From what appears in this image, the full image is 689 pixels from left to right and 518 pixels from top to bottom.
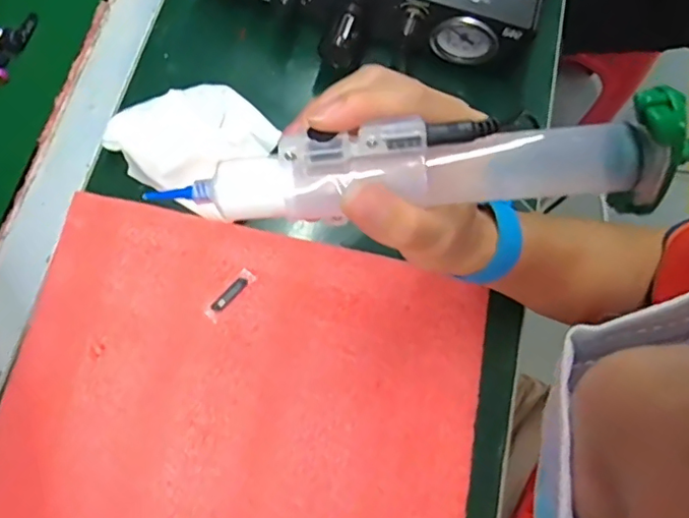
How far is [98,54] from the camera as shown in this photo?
390 mm

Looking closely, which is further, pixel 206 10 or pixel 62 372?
pixel 206 10

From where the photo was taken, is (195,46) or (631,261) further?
(195,46)

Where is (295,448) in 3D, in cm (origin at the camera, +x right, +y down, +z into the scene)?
(-2.9, 10.6, 33.2)

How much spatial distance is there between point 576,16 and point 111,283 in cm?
74.2

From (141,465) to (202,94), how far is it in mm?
232

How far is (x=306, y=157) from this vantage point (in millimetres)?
208

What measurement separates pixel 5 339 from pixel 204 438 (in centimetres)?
14.0

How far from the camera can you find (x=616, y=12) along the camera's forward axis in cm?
78.3

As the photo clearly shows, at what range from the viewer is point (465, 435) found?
1.131 feet

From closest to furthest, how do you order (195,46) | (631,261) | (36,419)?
(36,419) < (631,261) < (195,46)

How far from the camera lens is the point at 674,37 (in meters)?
0.810

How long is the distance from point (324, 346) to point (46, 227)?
19.6cm

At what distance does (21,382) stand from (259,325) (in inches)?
5.48

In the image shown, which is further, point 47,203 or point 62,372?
point 47,203

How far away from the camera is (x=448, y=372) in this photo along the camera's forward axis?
352mm

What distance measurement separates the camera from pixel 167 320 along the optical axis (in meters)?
0.340

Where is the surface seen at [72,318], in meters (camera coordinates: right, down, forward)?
(-0.163, 0.035, 0.332)

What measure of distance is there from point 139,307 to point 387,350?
15.2 centimetres

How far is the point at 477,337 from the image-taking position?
1.185ft

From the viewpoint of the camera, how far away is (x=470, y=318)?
36.3 cm

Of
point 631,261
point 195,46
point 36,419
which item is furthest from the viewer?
point 195,46

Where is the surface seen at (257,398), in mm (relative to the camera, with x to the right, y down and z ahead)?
(-51, 80, 336)
